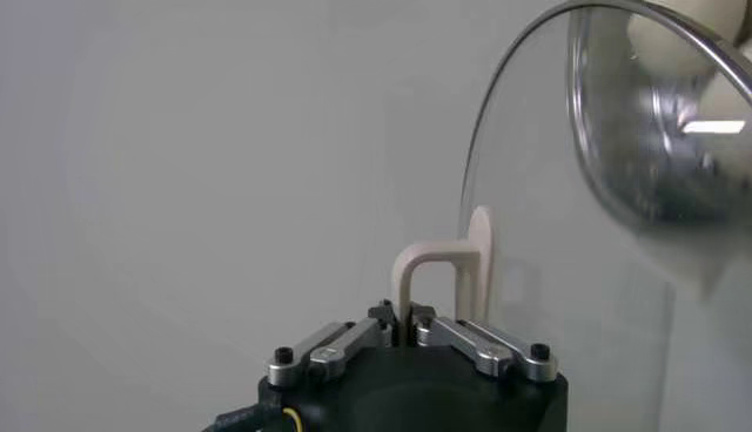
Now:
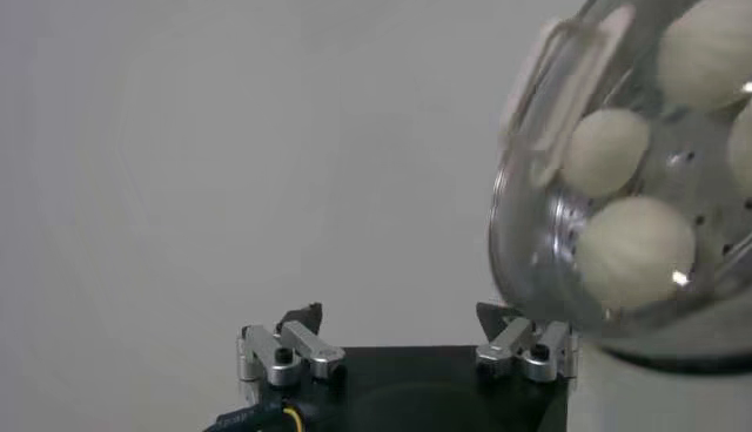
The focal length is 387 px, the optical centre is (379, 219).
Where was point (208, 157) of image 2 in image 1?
[281, 179]
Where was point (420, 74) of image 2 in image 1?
[451, 18]
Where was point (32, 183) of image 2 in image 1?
[153, 253]
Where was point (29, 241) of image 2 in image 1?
[166, 303]
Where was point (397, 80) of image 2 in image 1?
[430, 34]
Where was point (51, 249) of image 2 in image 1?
[184, 305]
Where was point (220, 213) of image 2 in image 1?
[308, 227]
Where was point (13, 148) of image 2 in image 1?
[132, 228]
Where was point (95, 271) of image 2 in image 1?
[223, 314]
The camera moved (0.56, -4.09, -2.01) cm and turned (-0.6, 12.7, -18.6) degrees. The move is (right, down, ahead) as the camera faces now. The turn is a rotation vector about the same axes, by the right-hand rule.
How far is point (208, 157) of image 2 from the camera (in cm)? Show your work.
Same point in image 1: (281, 179)
Lens distortion: small
Without the rotation = (281, 179) rotated by (0.6, -12.7, 18.6) degrees = (205, 125)
Shift in y = 125 - 157 = -32 px
Pixels from centre = 125 - 219 = -94 px
Depth = (focal length * move down - pixels from centre * move ahead) / shift = (387 * (-4.09) - (-94) * (-2.01)) / (-32) = (-1582.83 - 188.94) / (-32) = -1771.77 / (-32) = 55.4 cm
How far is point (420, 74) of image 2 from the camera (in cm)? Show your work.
Same point in image 1: (451, 18)
Lens distortion: small
Without the rotation = (451, 18) rotated by (0.6, -12.7, 18.6) degrees = (425, 39)
Shift in y = 39 - 74 = -35 px
Pixels from centre = 39 - 219 = -180 px
Depth = (focal length * move down - pixels from centre * move ahead) / shift = (387 * (-4.09) - (-180) * (-2.01)) / (-35) = (-1582.83 - 361.8) / (-35) = -1944.63 / (-35) = 55.6 cm
